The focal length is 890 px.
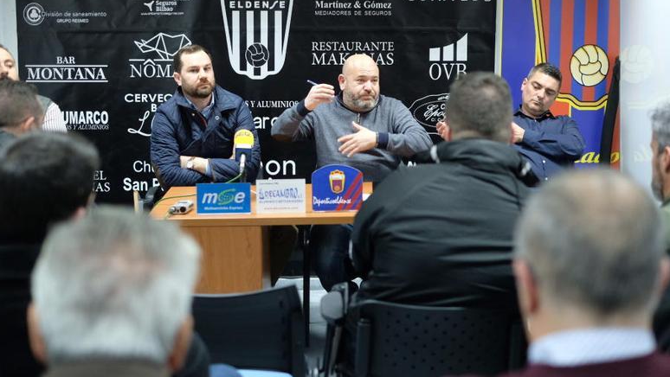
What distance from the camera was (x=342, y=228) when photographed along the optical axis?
425cm

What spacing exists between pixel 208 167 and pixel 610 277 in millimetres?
3494

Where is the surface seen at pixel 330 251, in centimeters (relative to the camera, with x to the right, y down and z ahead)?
(-2, 30, 424)

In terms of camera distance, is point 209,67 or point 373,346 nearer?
point 373,346

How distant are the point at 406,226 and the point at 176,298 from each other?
1.32 m

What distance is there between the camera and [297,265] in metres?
5.81

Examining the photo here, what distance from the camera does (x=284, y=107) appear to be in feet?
18.6

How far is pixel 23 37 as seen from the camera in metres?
5.62

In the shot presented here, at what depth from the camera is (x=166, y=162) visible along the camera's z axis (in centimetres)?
460

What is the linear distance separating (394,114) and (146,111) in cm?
183

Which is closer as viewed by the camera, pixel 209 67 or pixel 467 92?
pixel 467 92

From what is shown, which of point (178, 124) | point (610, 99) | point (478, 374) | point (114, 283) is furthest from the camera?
point (610, 99)

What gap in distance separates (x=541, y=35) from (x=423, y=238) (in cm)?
363

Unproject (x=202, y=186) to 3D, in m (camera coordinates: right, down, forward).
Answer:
(-0.55, -0.01, 3.69)

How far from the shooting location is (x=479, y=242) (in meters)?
2.37

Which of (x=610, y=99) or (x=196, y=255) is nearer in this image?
(x=196, y=255)

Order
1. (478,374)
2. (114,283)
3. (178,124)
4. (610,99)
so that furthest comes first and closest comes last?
(610,99), (178,124), (478,374), (114,283)

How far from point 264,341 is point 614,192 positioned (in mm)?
1563

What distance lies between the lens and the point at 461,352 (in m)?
2.40

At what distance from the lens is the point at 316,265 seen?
4.30m

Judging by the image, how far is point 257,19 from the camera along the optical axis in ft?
18.5

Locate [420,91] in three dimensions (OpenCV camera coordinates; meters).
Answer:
(0.55, -0.63, 5.70)

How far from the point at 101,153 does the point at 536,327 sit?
15.9 ft
